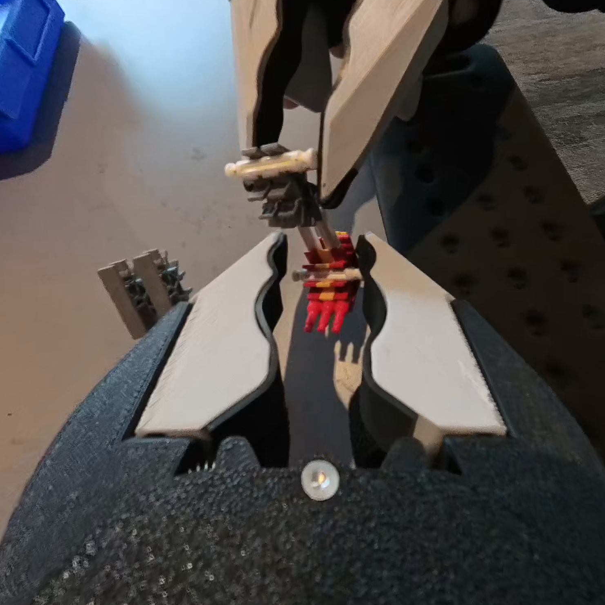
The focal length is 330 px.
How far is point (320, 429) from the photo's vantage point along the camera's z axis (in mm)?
160

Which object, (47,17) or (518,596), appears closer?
(518,596)

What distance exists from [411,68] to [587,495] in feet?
0.345

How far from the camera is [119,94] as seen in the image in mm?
271

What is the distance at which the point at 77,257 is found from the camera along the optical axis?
222 mm

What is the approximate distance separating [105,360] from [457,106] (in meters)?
0.248

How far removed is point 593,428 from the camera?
119 mm

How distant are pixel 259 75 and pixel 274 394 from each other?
0.321ft

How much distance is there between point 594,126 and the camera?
945 millimetres

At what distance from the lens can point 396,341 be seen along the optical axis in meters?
0.081

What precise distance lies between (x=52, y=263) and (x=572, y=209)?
0.991 feet

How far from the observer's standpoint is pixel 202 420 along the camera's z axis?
6.8 cm

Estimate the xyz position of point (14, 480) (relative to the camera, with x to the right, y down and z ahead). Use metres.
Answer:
(-0.139, 0.084, 0.183)

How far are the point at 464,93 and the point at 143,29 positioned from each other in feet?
1.000

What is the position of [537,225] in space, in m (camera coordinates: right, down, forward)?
(0.114, -0.038, 0.147)

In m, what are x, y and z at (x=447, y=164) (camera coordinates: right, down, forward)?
(0.080, -0.076, 0.166)

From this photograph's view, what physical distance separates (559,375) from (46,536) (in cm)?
15.7

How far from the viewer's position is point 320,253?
0.129 metres

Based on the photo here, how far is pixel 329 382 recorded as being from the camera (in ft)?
0.543
